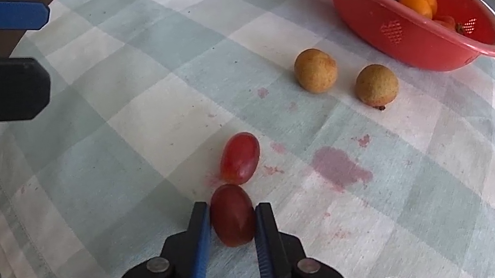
How much distance separates the camera from the red colander bowl?
1. 6 inches 2. 9 inches 3. 13 inches 4. 19 inches
Answer: 1
Width of the round yellow-brown fruit at <314, 66> please. Measure in inches. Roughly is fine.
Answer: 1 inch
Which is the far one, the round yellow-brown fruit at <314, 66> or the red fruit at <241, 154>?
1. the round yellow-brown fruit 2. the red fruit
Answer: 1
